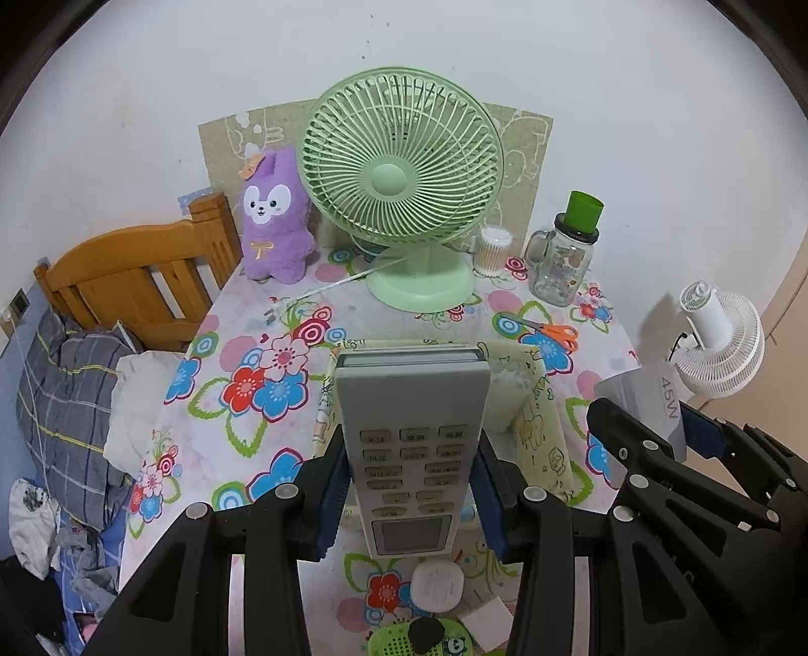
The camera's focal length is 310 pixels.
Operator: 3 cm: is the white remote control located at (413, 404) wider than that?
Robot: yes
Operator: I want to know how far the white remote control located at (413, 404) is from the camera. No need to be exact.
Robot: around 9 cm
